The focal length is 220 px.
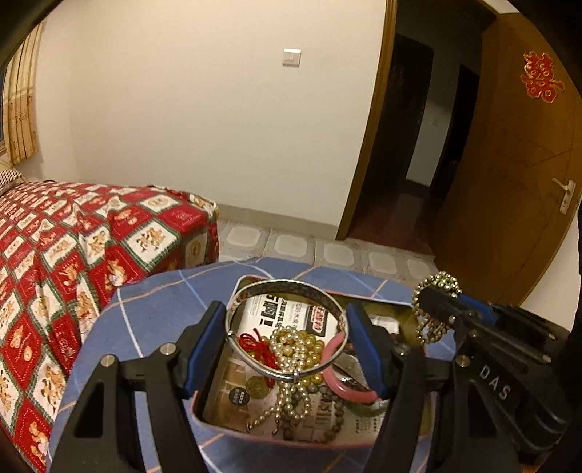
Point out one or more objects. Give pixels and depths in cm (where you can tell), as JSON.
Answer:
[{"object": "silver bangle", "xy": [287, 328]}, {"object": "pearl strand", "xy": [295, 346]}, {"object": "blue checked bench", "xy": [153, 309], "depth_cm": 21.4}, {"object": "pink bangle", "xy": [346, 382]}, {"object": "open tin", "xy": [226, 368], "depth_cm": 18.3}, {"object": "red cord", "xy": [255, 346]}]

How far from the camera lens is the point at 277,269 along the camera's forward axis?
0.298 metres

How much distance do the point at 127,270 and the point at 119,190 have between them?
0.372 metres

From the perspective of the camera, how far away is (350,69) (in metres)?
0.807

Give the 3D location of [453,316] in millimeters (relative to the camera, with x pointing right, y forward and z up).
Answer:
(98, 98, -40)

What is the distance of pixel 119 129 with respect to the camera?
1066mm

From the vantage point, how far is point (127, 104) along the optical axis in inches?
37.80

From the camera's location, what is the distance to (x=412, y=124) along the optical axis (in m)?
2.135

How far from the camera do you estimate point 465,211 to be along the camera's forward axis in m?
1.096

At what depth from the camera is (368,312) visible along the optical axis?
9.29 inches

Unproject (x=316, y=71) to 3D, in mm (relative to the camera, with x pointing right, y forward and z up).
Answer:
(159, 843, 877)

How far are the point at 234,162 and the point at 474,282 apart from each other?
156.6cm

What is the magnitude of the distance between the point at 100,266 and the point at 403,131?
3.017 m

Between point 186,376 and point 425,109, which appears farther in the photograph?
point 425,109

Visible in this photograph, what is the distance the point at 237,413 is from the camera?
0.498ft

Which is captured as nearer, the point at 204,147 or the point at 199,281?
the point at 199,281

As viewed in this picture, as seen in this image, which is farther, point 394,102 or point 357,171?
point 394,102

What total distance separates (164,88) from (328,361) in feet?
4.868
